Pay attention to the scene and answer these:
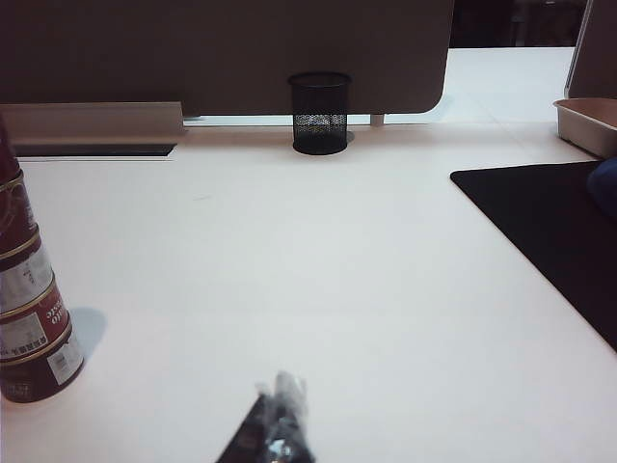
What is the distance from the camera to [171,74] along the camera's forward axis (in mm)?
705

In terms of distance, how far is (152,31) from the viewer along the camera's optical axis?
67.1cm

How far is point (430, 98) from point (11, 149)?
2.028ft

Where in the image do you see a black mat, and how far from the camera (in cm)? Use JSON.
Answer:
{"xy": [549, 232], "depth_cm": 44.4}

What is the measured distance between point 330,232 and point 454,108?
0.504 meters

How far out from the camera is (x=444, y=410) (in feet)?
0.897

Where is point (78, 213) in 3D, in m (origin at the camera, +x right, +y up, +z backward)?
(-0.268, 0.019, -0.502)

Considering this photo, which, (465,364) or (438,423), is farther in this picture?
(465,364)

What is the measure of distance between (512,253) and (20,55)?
2.528 ft

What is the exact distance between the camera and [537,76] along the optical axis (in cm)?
103.3

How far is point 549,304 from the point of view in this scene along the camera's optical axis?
1.163 feet

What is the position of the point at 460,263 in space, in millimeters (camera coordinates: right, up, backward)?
(135, -31, -404)

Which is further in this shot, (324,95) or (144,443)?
(324,95)

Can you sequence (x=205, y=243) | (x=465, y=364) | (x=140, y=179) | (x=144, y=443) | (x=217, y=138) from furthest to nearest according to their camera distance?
1. (x=217, y=138)
2. (x=140, y=179)
3. (x=205, y=243)
4. (x=465, y=364)
5. (x=144, y=443)

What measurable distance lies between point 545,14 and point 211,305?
3.740m

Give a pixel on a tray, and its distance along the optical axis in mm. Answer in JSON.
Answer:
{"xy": [586, 121], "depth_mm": 611}

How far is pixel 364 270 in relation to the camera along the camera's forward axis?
398 mm

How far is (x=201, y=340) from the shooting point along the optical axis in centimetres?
32.7

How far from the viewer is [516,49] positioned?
1346 millimetres
